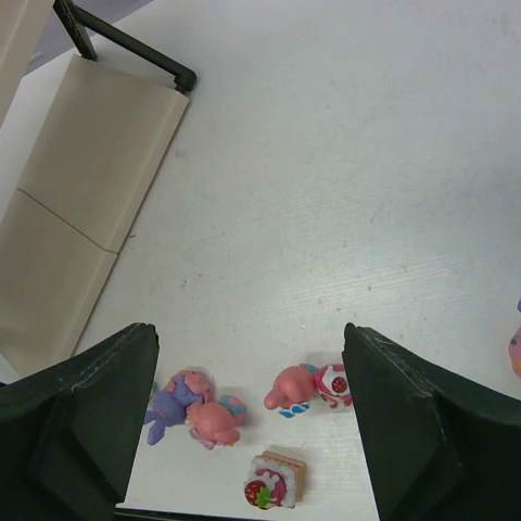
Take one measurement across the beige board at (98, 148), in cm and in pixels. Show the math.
Physical span ~ 22.1 cm
Edges: (65, 220), (132, 76)
Span in pixels = sqrt((132 - 65)**2 + (220 - 76)**2) = 159 px
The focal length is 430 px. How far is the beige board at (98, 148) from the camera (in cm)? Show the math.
Depth = focal length * physical span / span in pixels = 430 * 22.1 / 159 = 59.8 cm
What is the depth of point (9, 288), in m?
0.642
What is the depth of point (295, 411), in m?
0.392
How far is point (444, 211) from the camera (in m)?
0.401
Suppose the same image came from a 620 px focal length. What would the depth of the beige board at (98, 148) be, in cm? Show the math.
Depth = focal length * physical span / span in pixels = 620 * 22.1 / 159 = 86.2 cm
